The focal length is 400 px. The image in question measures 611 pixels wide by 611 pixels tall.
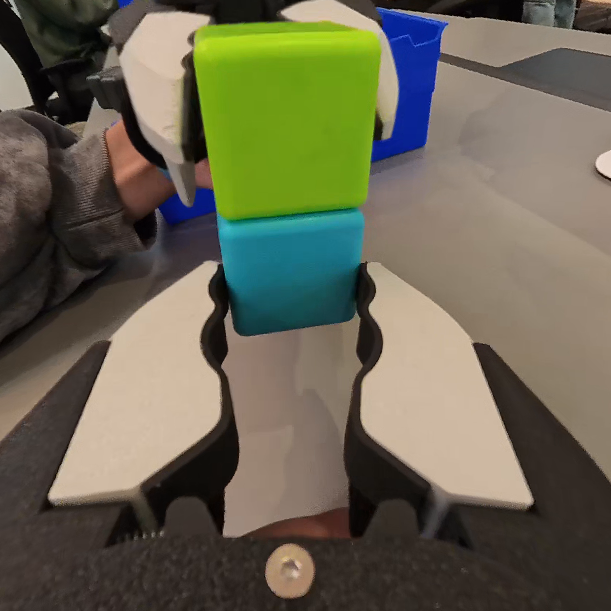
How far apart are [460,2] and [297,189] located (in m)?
1.19

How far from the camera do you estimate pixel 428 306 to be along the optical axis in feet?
0.34

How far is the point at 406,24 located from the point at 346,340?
1.058ft

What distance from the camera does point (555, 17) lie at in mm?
1102

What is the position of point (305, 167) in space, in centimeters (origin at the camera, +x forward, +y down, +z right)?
(10.1, -3.6, 0.0)

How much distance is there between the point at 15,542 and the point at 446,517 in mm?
63

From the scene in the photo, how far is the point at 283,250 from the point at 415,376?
0.05m

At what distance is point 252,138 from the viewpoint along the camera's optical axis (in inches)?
3.71

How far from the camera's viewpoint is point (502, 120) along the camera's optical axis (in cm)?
40.3

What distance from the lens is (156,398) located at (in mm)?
77

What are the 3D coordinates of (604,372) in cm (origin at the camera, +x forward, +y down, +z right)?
(19.4, 3.1, 14.2)

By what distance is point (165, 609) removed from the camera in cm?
4.6

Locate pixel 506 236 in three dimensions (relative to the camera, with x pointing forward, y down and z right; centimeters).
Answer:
(27.7, -4.8, 13.7)

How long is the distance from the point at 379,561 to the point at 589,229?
291 millimetres

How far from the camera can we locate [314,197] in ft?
0.35

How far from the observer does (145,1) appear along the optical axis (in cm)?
16.5

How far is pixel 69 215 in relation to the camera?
0.894ft
